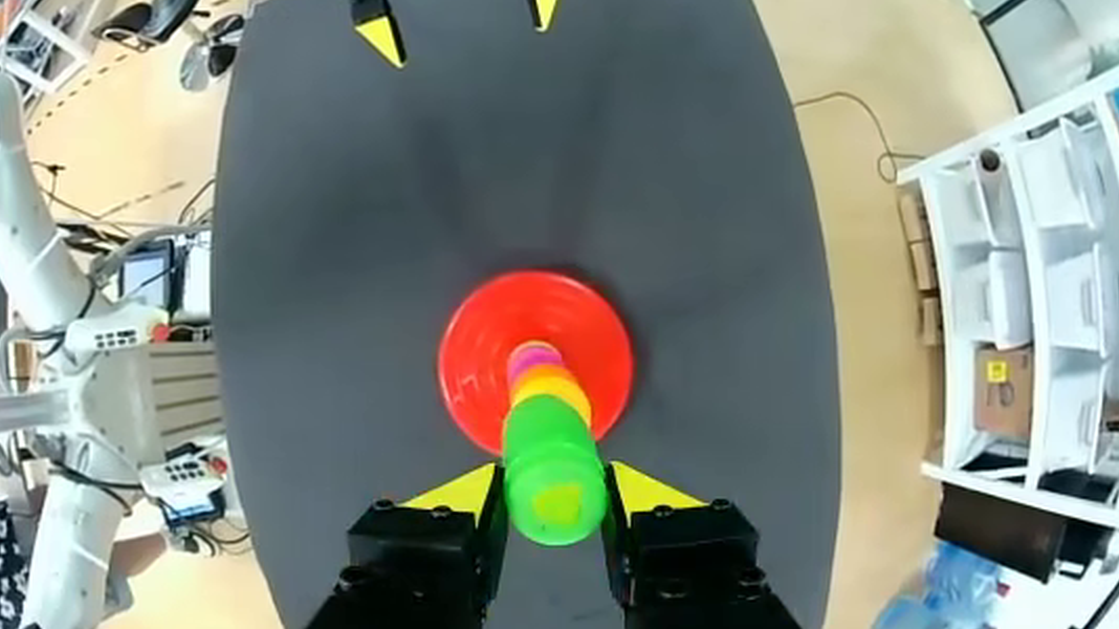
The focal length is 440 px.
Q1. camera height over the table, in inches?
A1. ~15.9 in

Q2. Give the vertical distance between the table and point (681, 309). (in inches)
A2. ~0.0 in

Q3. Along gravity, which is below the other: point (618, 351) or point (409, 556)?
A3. Point (618, 351)

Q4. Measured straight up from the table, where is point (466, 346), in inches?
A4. ~0.9 in

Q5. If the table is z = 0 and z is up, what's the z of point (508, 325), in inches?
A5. ~0.9 in

